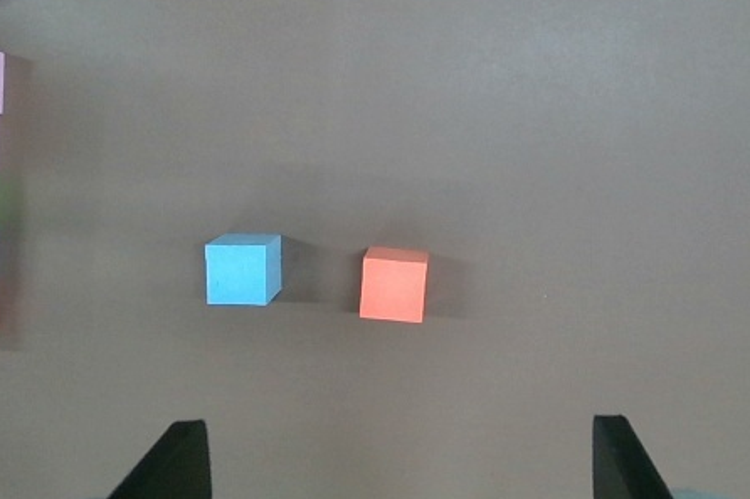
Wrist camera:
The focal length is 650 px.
Input: Turning the picture 90 degrees anticlockwise into portrait, which half would hold the blue block at (244, 274), the top or bottom?
Output: Bottom.
Input: Suppose the robot wants the blue block at (244, 274) to leave its view as fast as possible. Should it rotate the camera left or right?
Output: Right.
